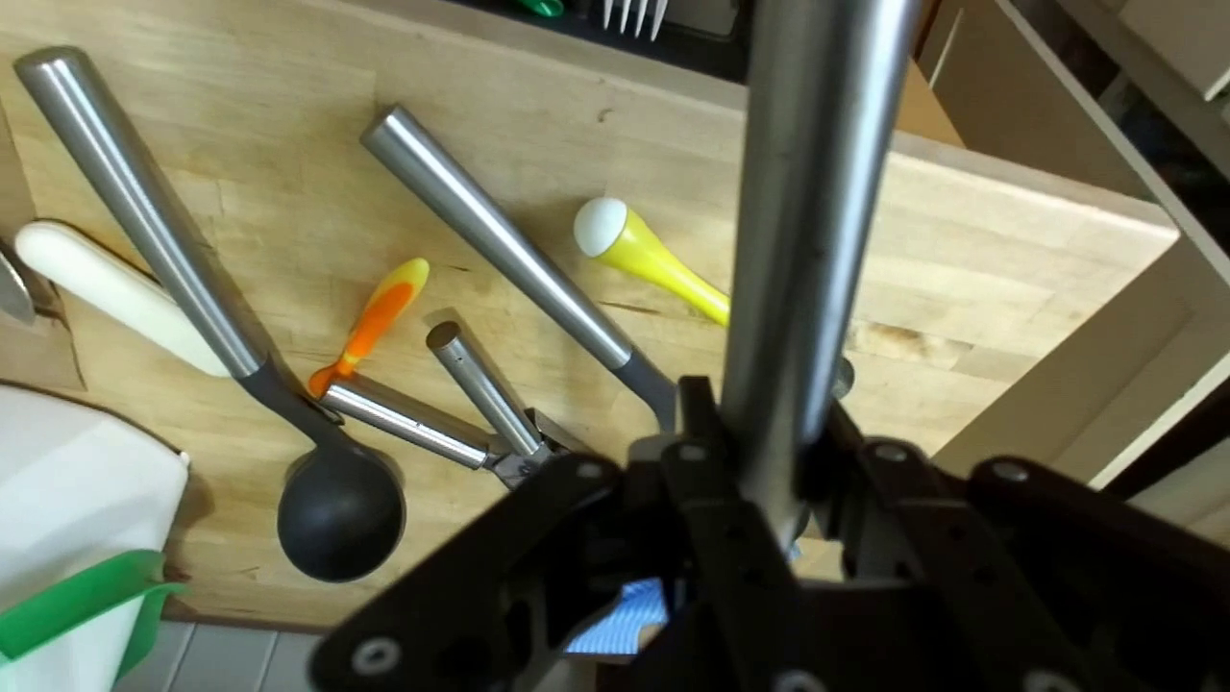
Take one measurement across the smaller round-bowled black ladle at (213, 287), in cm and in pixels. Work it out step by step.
Physical span: about 31.7 cm
Opposite edges: (81, 51), (372, 570)
Span in pixels = sqrt((372 - 81)^2 + (570 - 51)^2) = 595 px
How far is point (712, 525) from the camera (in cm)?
9.9
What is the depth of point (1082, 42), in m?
0.966
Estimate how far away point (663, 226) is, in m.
0.324
